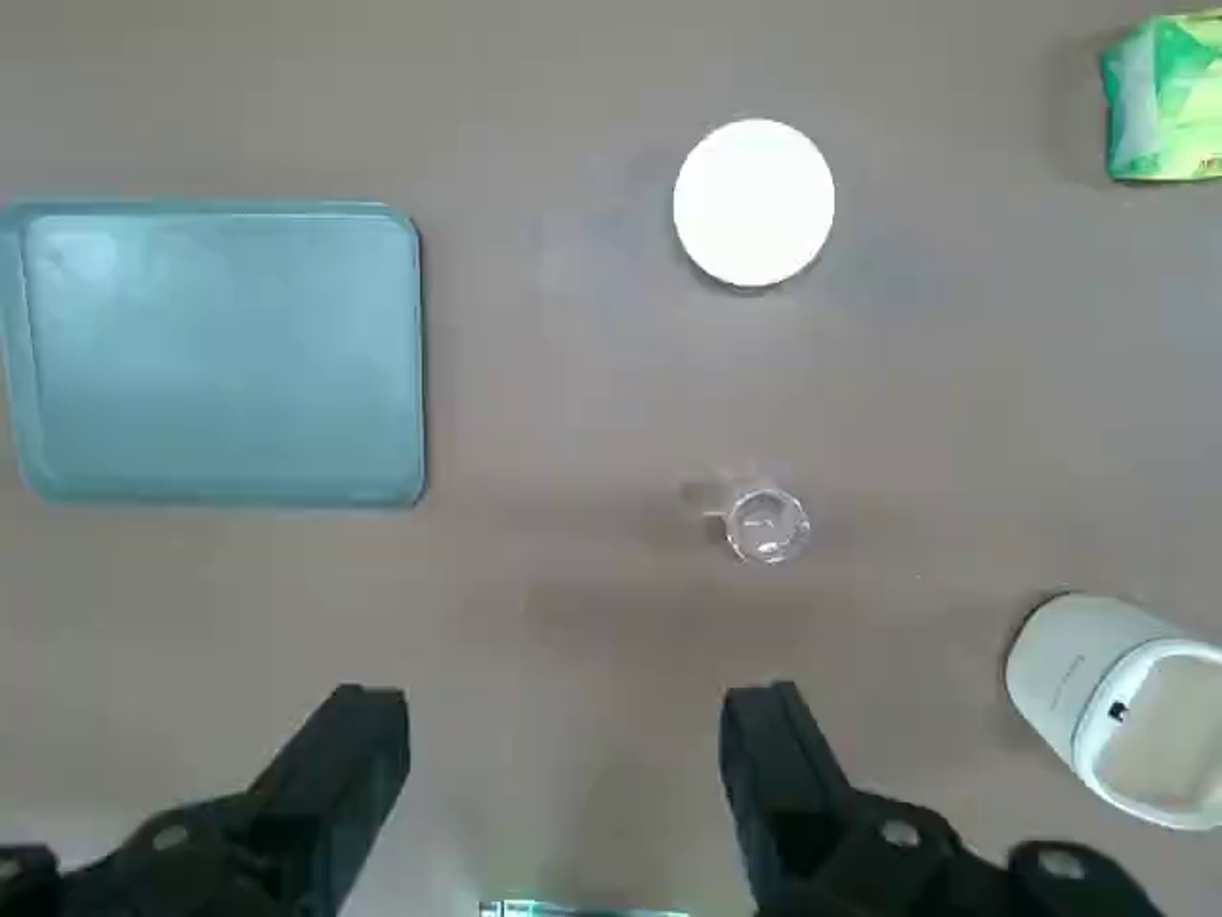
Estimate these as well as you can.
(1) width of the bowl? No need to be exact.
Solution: About 12 cm
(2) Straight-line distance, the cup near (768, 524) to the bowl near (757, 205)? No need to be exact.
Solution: About 26 cm
